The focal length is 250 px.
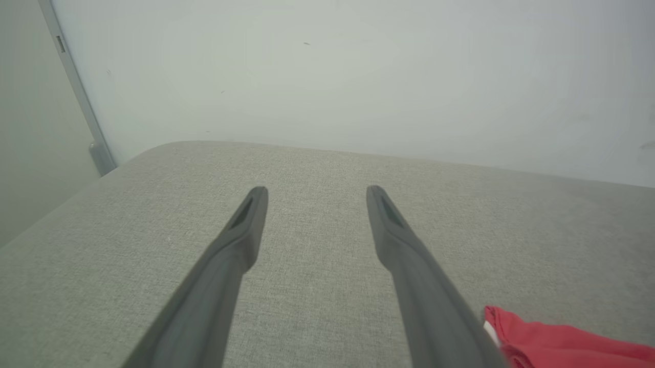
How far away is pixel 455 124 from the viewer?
606mm

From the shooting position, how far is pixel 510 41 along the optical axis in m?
0.50

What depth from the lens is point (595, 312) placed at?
206 millimetres

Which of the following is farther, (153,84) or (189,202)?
(153,84)

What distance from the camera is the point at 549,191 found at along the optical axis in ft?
1.23

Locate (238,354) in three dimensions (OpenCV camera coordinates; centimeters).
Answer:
(-6.2, 12.8, 17.3)

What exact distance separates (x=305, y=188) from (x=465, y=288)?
8.48 inches

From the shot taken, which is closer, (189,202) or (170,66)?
(189,202)

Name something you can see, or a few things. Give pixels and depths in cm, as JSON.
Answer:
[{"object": "garment", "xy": [557, 342], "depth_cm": 17.8}]

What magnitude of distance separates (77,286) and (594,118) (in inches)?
37.38

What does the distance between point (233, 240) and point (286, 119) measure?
0.61m

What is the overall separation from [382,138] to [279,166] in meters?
0.34

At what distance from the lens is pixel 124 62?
0.64 m

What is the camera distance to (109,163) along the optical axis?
829 mm

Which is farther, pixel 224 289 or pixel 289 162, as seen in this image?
pixel 289 162

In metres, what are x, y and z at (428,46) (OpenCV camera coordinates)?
(0.217, -0.276, 0.526)

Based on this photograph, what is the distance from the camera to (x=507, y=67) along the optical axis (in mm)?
527

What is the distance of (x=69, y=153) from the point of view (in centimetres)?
71.1
